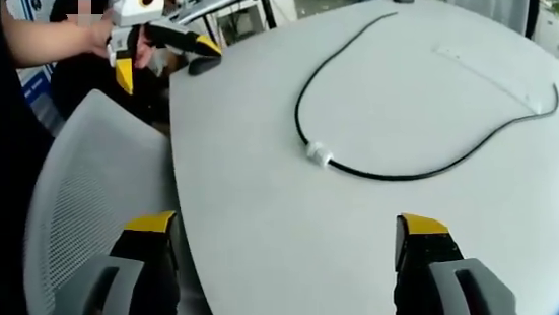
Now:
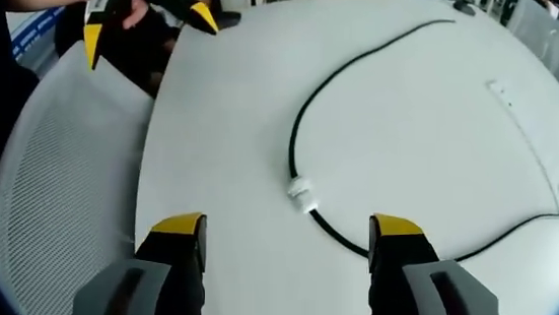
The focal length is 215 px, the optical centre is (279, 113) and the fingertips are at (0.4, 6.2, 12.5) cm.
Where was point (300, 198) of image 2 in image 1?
[317, 155]
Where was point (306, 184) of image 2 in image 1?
[318, 145]
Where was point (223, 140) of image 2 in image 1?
[242, 139]
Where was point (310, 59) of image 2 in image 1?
[289, 72]
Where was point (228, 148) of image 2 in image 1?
[248, 142]
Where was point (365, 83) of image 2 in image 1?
[337, 76]
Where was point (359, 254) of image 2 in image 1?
[377, 179]
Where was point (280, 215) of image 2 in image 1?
[305, 172]
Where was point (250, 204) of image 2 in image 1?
[280, 172]
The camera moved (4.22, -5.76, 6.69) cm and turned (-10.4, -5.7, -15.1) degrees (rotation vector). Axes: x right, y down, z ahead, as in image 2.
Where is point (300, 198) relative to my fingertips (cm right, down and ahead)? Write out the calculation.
Match in image 1: (317, 155)
Lens distortion: small
With the camera's turn undone = (317, 155) rotated by (10.4, 5.7, 15.1) degrees = (331, 127)
Shift in y = 127 - 198 = -71 px
Pixels from centre = 127 - 113 = 14 px
Depth = (focal length * move down - pixels from centre * move ahead) / shift = (215 * (-5.76) - 14 * 6.69) / (-71) = (-1238.4 - 93.66) / (-71) = -1332.06 / (-71) = 18.8 cm
Right of the camera ~ 2.0 cm
Down from the camera ~ 7.8 cm
From the fingertips = (right, down, depth) - fingertips = (2.0, 7.8, 18.8) - (0.4, 6.2, 12.5) = (1.6, 1.6, 6.3) cm
Between the fingers? no
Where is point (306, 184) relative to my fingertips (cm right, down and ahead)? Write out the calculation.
Match in image 1: (318, 145)
Lens distortion: small
With the camera's turn undone = (318, 145) rotated by (10.4, 5.7, 15.1) degrees = (335, 118)
Shift in y = 118 - 184 = -66 px
Pixels from centre = 118 - 113 = 5 px
Depth = (focal length * move down - pixels from centre * move ahead) / shift = (215 * (-5.76) - 5 * 6.69) / (-66) = (-1238.4 - 33.45) / (-66) = -1271.85 / (-66) = 19.3 cm
Right of the camera ~ 2.5 cm
Down from the camera ~ 6.6 cm
From the fingertips = (right, down, depth) - fingertips = (2.5, 6.6, 19.3) - (0.4, 6.2, 12.5) = (2.1, 0.4, 6.8) cm
Between the fingers? no
